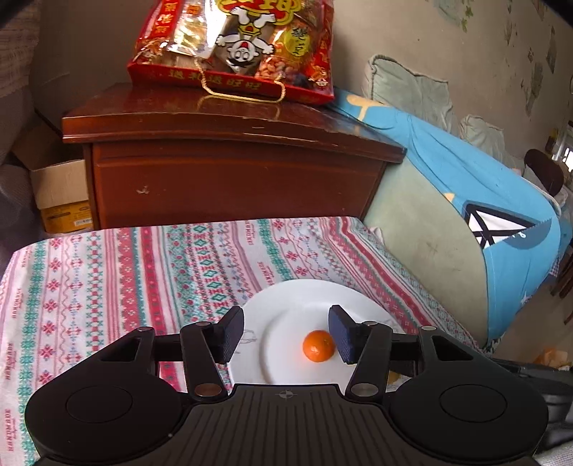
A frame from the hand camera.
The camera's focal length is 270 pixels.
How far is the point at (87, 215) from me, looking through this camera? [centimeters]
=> 37.6cm.
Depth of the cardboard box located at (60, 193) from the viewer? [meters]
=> 0.320m.
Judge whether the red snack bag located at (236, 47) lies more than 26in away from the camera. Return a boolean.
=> False
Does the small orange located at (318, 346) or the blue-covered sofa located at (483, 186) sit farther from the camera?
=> The blue-covered sofa.
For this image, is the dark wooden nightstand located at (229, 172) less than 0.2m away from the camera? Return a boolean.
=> False
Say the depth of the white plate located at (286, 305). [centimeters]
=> 28.9cm.
